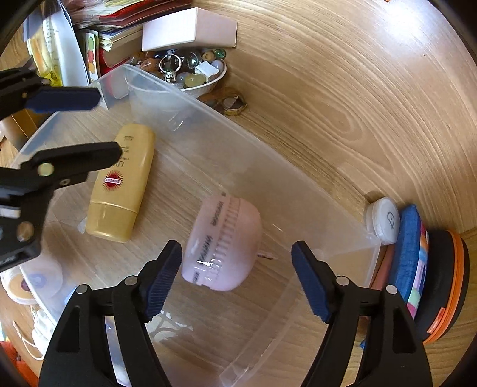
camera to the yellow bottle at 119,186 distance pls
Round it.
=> 12 cm.
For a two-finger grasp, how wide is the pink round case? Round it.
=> 4 cm.
